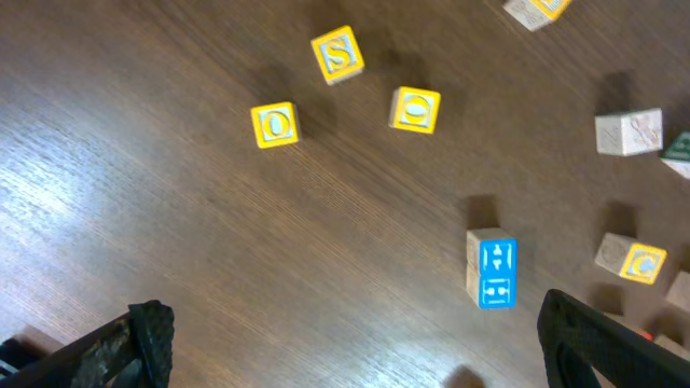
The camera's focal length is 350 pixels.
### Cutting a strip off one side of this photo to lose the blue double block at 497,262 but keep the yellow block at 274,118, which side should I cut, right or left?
right

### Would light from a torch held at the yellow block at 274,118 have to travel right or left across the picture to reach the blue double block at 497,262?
right

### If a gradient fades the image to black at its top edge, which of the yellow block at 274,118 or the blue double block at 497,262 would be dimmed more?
the yellow block

